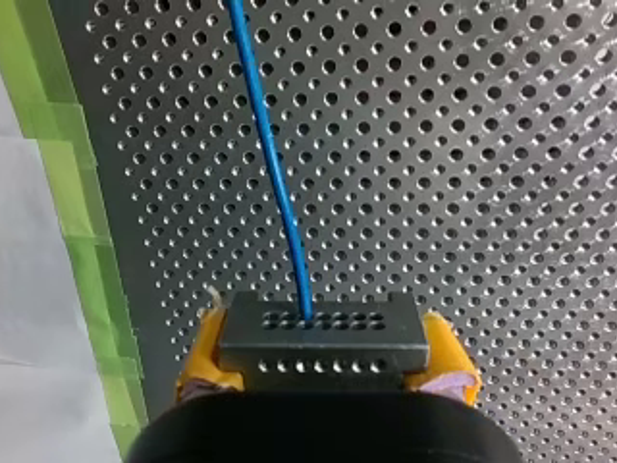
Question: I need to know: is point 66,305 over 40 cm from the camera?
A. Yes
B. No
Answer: A

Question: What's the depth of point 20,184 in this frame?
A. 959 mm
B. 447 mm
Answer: B

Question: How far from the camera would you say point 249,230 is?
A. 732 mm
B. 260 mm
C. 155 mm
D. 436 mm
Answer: D

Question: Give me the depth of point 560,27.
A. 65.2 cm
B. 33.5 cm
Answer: B

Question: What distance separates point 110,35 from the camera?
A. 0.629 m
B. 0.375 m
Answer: B

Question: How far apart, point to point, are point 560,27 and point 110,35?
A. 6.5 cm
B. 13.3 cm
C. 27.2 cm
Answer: C

